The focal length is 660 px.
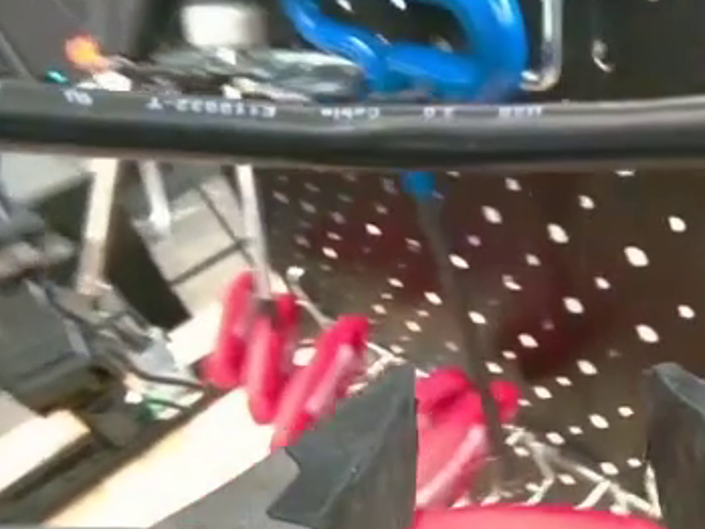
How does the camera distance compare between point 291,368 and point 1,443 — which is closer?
point 291,368

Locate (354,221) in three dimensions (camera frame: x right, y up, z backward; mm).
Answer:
(2, 18, -275)

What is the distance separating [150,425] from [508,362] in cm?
59.2

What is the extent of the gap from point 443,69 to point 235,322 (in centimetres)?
21.8

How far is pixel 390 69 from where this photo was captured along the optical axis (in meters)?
0.162

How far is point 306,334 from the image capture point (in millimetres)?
345

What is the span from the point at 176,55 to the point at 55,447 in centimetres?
68.2

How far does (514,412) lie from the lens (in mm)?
241

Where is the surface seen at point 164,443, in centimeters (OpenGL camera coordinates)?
(-19.2, -18.8, -73.1)

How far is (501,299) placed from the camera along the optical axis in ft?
0.689

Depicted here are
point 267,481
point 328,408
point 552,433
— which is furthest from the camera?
point 328,408

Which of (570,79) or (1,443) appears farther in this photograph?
(1,443)

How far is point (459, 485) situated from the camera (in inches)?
8.48

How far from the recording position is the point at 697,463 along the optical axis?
76 millimetres

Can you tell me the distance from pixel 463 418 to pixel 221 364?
0.142 m

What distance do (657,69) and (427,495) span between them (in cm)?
15.1

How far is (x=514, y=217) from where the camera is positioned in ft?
0.596

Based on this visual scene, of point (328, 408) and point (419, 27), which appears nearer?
point (419, 27)

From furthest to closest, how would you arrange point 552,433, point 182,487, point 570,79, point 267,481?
point 182,487
point 552,433
point 570,79
point 267,481

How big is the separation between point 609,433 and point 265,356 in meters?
0.160

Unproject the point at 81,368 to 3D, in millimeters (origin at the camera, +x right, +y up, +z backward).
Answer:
(-240, -95, -648)

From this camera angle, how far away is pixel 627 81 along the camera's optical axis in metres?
0.119

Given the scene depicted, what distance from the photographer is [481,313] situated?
8.91 inches
